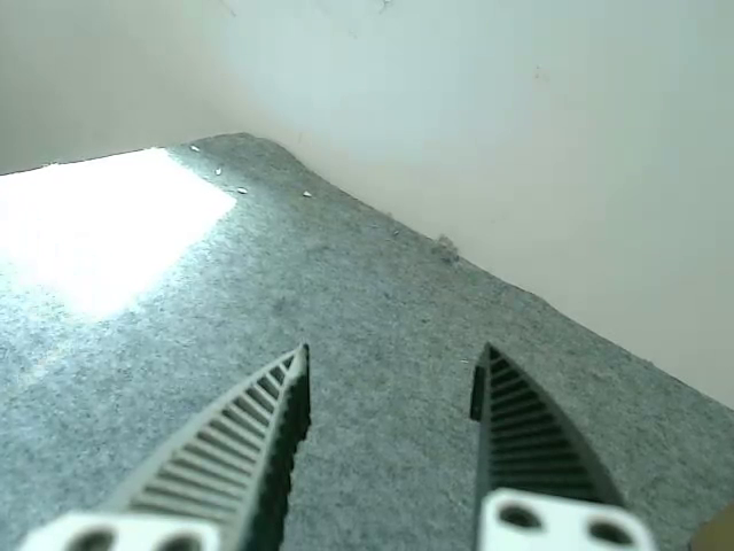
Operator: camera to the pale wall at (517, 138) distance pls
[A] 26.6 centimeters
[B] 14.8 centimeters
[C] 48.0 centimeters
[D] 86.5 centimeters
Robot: C
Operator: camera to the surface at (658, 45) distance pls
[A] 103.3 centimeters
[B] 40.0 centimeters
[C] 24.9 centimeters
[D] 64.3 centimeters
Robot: B
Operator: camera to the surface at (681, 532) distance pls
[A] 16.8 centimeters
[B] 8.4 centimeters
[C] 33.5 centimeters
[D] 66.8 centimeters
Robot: C
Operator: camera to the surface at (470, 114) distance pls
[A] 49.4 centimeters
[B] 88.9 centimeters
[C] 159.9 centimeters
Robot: A
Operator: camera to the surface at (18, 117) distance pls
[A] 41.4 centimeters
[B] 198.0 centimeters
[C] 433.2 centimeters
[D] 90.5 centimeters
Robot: D
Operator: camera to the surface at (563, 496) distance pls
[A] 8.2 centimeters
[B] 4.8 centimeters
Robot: A
